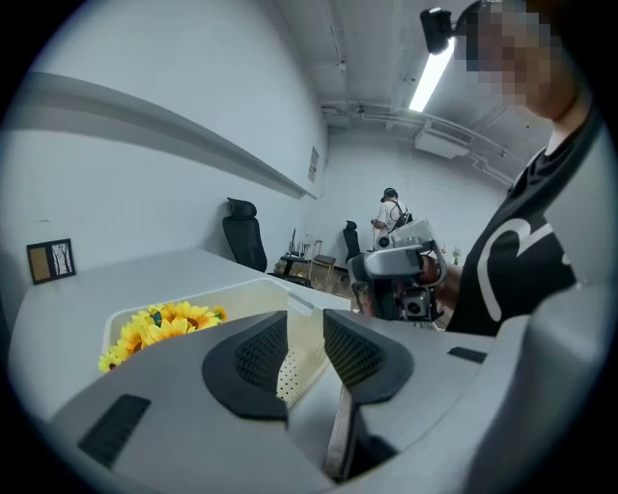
Roughly how far is the spot at (x=408, y=165) from the spot at (x=396, y=151) in the actual scene (cm)?
38 centimeters

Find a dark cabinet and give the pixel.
not in frame

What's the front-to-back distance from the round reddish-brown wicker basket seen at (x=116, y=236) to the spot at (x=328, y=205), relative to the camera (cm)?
can't see any round reddish-brown wicker basket

